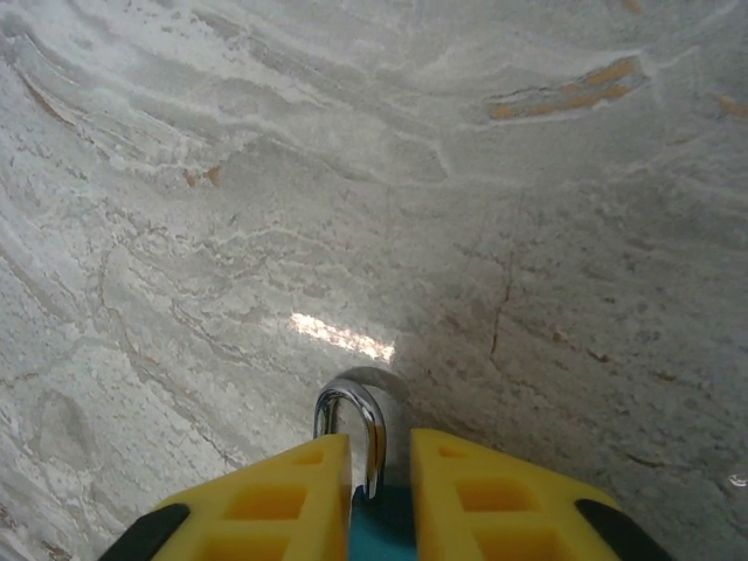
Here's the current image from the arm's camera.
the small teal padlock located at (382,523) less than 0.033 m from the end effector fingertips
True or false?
true

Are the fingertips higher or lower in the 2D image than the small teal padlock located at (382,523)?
higher

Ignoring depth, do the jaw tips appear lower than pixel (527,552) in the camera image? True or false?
false

